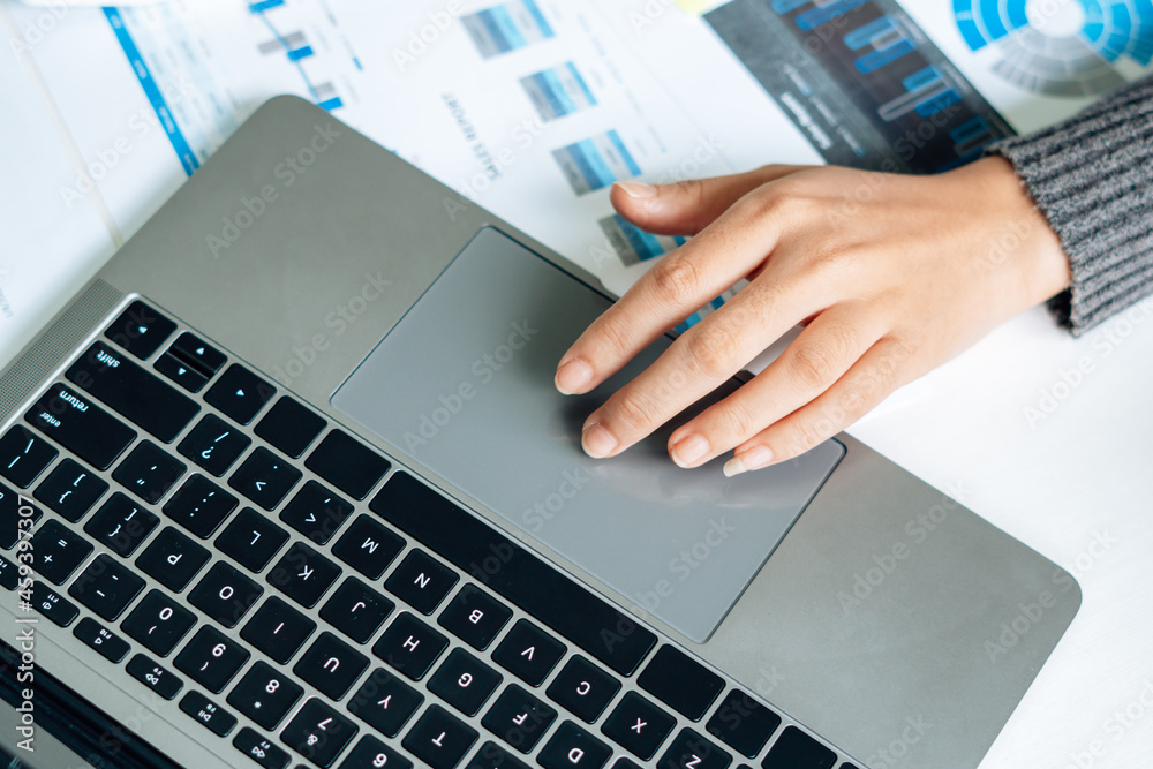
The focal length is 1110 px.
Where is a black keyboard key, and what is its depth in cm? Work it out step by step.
Location: (514, 572)
Opposite edges: (383, 489), (643, 657)
Apparent span = sqrt((643 - 383)^2 + (657 - 489)^2) = 310 px
True span: about 9.2 cm
Depth = focal length * true span / apparent span = 1110 * 9.2 / 310 = 32.9 cm
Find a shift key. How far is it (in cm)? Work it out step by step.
Location: (133, 392)
Opposite edges: (77, 360), (187, 423)
Apparent span = sqrt((187 - 77)^2 + (423 - 360)^2) = 127 px
True span: about 3.9 cm
Depth = focal length * true span / apparent span = 1110 * 3.9 / 127 = 34.1 cm
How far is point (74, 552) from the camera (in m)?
0.323
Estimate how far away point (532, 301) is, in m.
0.366
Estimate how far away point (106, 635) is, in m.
0.319
